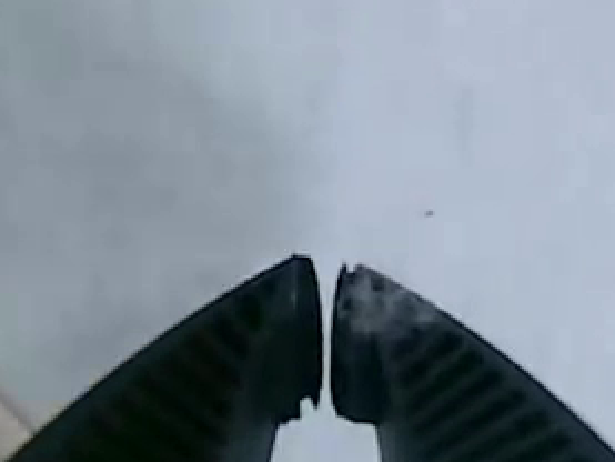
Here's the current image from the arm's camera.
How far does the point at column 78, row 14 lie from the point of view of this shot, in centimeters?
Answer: About 14.1 centimeters.
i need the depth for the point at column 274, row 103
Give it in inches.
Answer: 5.7 inches.
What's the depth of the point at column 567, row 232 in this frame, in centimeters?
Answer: 15.3 centimeters from the camera.
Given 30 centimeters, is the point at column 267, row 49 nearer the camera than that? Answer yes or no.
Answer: Yes
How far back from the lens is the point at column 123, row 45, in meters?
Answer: The depth is 0.142 meters.
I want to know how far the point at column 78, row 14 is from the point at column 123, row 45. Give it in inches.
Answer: Best guess: 0.3 inches.
